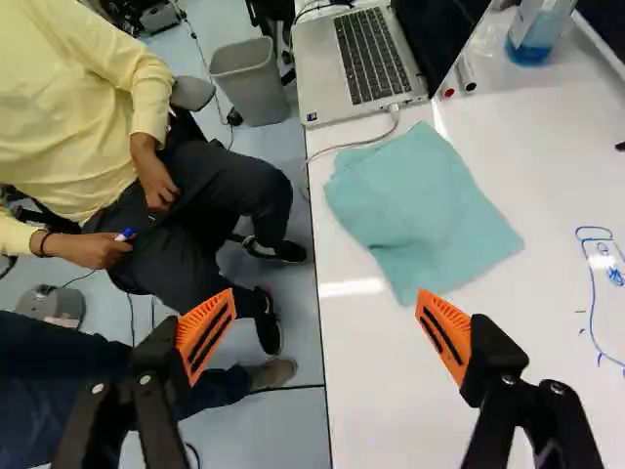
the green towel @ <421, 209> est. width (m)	0.176
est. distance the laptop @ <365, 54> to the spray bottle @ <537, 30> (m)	0.276
